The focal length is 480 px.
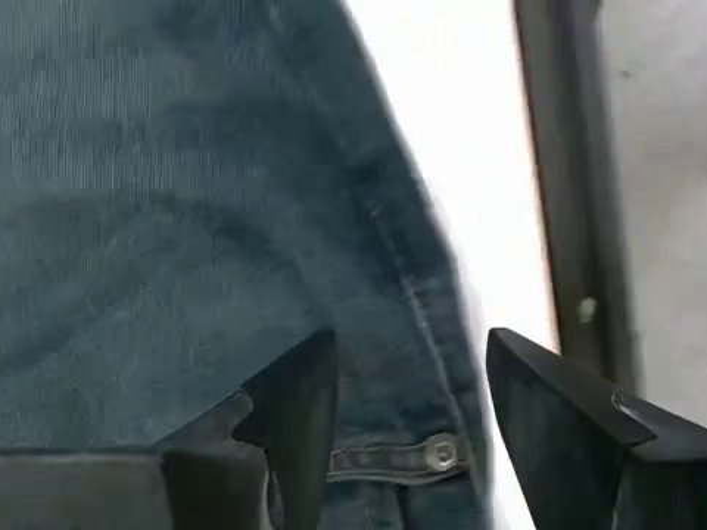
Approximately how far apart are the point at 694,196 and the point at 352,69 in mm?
108

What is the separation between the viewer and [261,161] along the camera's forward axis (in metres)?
0.143

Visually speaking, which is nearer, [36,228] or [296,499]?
[296,499]

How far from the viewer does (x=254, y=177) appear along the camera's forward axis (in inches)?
5.63

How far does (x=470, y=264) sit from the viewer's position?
13.6cm

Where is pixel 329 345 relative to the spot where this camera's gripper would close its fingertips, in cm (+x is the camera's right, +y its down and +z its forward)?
(-1.8, -0.4, -1.2)

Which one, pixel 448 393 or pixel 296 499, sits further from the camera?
pixel 448 393

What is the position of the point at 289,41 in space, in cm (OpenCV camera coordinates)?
(-1.9, -6.5, 13.9)

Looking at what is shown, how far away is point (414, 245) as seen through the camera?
136 mm

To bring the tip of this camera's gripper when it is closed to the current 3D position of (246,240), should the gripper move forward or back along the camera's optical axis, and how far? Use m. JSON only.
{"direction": "forward", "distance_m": 0.035}

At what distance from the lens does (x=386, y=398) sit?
0.425ft

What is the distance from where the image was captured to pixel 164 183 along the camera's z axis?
0.477 feet

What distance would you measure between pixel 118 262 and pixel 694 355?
17.9 cm

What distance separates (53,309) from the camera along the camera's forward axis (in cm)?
15.2

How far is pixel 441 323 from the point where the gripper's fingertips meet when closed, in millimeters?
26

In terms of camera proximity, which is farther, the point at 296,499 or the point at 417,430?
the point at 417,430

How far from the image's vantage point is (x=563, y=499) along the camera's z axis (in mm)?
71

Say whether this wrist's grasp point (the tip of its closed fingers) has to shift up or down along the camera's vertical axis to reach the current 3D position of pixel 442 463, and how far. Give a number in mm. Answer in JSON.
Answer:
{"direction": "down", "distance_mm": 33}

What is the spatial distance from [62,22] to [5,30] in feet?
0.063

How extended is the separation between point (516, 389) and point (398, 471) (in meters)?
0.055

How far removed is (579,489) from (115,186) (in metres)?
0.144

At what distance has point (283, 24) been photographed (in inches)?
5.46

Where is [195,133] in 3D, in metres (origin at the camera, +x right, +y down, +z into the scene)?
(-0.047, -0.040, 0.145)

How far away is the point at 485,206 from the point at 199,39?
9.7cm

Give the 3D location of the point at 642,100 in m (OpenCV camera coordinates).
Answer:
(0.085, -0.049, 0.137)
